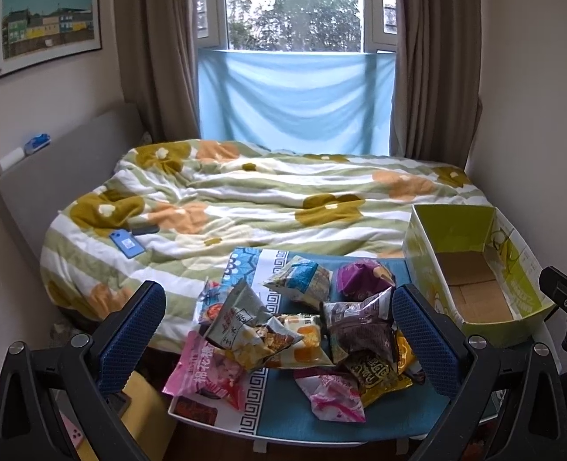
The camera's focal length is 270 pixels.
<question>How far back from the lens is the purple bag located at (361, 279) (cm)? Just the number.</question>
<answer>44</answer>
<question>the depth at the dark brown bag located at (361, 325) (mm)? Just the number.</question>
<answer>339</answer>
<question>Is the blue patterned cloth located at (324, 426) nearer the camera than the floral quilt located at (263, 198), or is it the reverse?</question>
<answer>blue patterned cloth</answer>
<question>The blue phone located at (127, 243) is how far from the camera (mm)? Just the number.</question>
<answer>851</answer>
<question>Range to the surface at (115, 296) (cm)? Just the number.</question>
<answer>73</answer>
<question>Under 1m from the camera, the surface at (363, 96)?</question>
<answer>no</answer>
